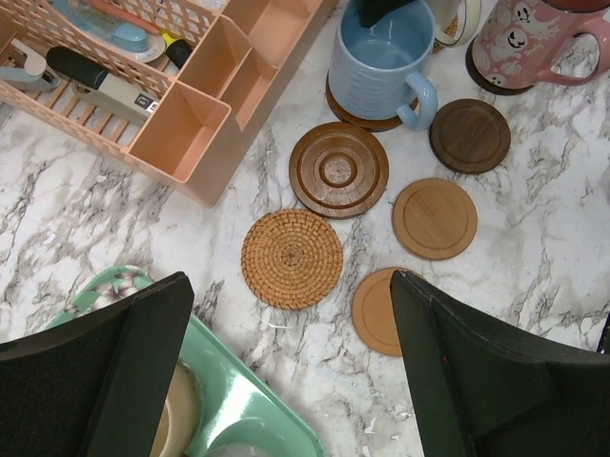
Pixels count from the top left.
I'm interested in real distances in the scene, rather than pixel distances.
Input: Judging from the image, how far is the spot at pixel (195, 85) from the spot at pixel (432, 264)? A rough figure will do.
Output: 0.31 meters
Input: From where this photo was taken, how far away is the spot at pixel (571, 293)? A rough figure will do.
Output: 0.38 meters
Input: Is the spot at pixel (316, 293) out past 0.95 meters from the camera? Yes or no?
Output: No
